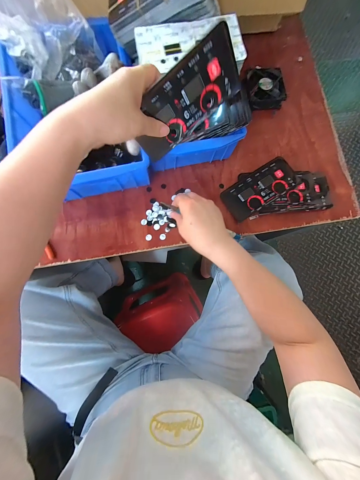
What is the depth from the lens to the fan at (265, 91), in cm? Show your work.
Edges: (259, 66), (259, 110)
Actual size across the view: about 9.6 cm
Size in pixels = 110 - 66 = 44 px
Focal length: about 180 px
Distance = focal length * actual size / size in pixels = 180 * 9.6 / 44 = 39.3 cm
